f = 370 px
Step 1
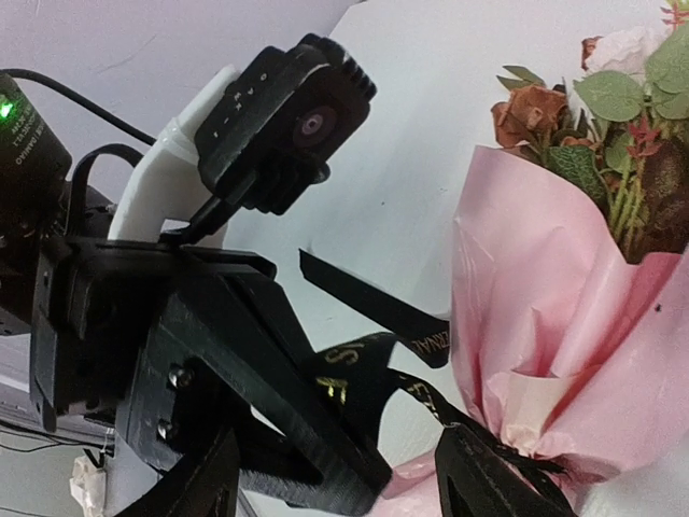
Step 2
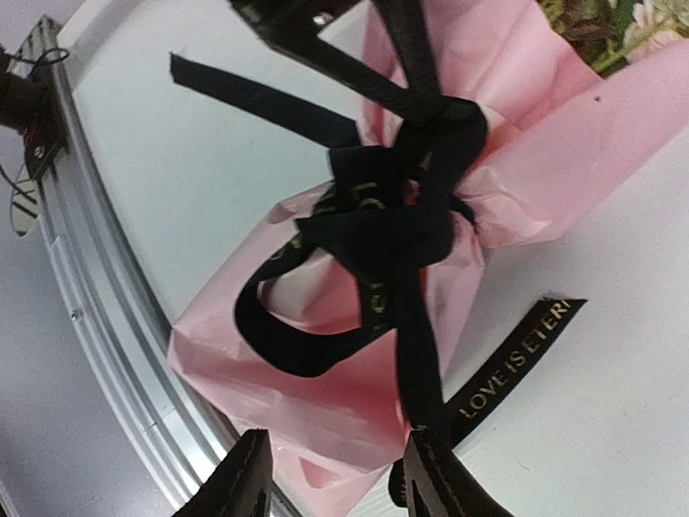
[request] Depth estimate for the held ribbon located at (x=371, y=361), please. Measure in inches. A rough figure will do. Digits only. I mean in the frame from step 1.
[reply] 4
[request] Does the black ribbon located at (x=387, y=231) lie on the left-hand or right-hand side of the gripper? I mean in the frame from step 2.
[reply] right
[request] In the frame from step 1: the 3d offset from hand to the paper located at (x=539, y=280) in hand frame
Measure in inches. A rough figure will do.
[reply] right by 4, up by 0 and forward by 3
